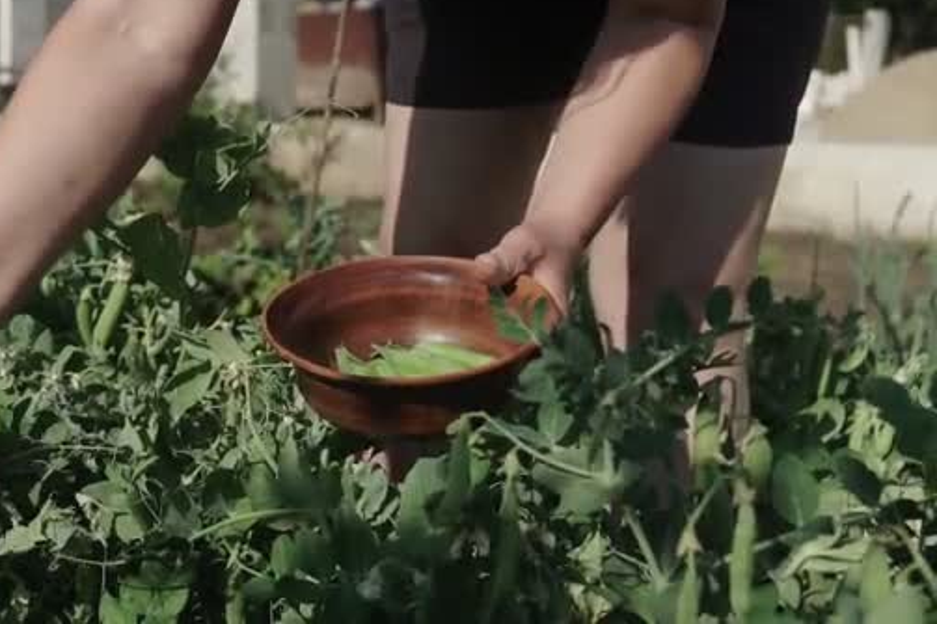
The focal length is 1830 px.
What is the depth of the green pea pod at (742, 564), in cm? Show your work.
Opposite edges: (746, 488), (737, 623)
Physical span ≈ 6.5 cm
Apparent span = √((746 - 737)² + (623 - 488)²) = 135 px
Distance = focal length · physical span / apparent span = 1830 · 6.5 / 135 = 88.1 cm
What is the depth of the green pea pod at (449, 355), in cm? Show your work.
Opposite edges: (414, 346), (492, 361)
Physical span ≈ 5.9 cm
Apparent span = √((492 - 414)² + (361 - 346)²) = 79 px
Distance = focal length · physical span / apparent span = 1830 · 5.9 / 79 = 136.7 cm
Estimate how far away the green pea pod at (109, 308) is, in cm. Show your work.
Opposite edges: (129, 275), (98, 349)
Physical span ≈ 7.9 cm
Apparent span = √((129 - 98)² + (349 - 275)²) = 80 px
Distance = focal length · physical span / apparent span = 1830 · 7.9 / 80 = 180.7 cm
